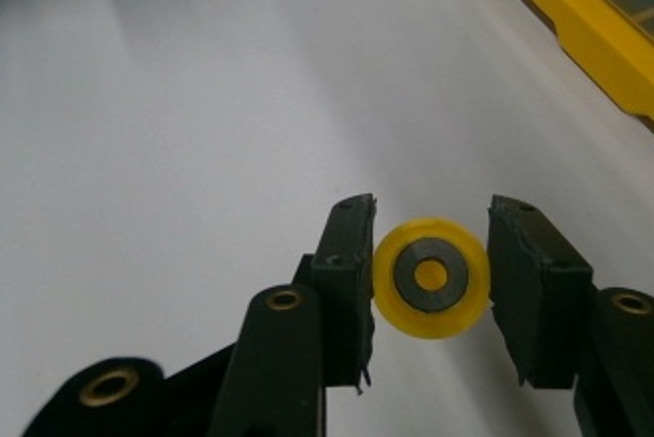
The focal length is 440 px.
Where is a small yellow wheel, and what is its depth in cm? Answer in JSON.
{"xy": [431, 260], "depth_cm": 8.8}
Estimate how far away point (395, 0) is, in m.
0.241
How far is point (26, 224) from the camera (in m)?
0.187
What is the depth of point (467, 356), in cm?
15.2
